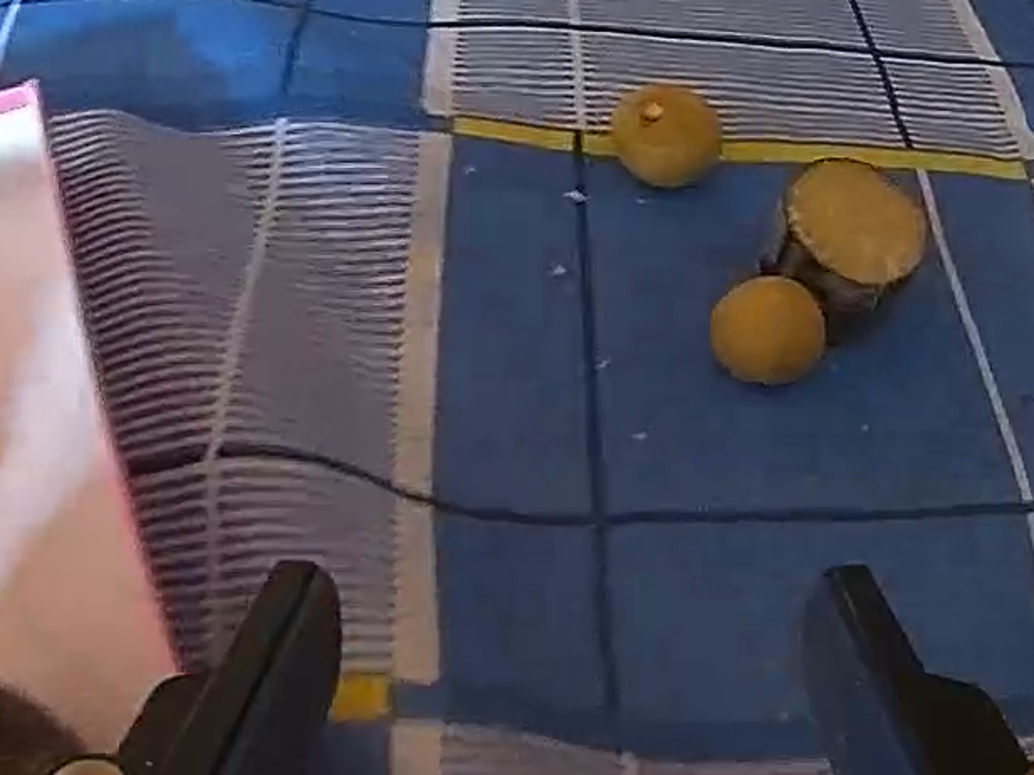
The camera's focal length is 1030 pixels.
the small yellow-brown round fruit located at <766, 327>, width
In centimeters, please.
2.5 centimeters
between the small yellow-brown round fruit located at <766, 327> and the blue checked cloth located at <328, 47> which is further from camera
The blue checked cloth
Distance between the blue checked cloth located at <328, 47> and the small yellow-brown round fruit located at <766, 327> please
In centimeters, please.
14.6 centimeters
